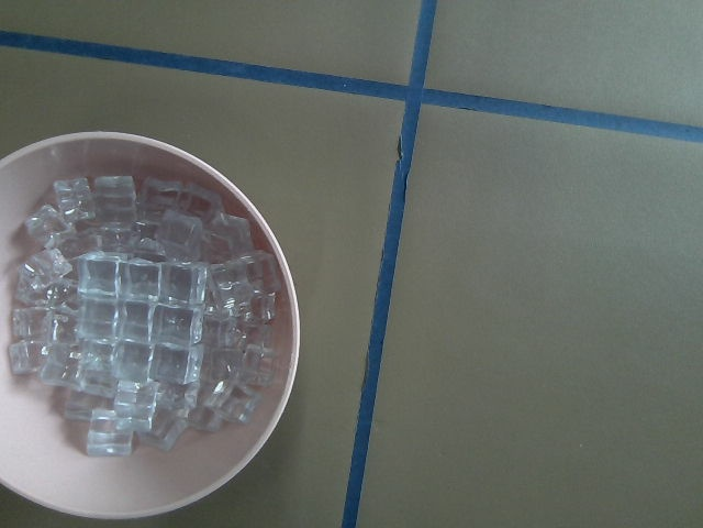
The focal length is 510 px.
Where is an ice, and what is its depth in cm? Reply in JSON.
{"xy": [74, 197], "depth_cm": 30.1}
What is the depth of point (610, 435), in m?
0.35
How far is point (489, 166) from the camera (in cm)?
34.5
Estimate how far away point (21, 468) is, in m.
0.28
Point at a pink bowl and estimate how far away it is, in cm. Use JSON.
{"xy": [45, 464], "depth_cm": 29.2}
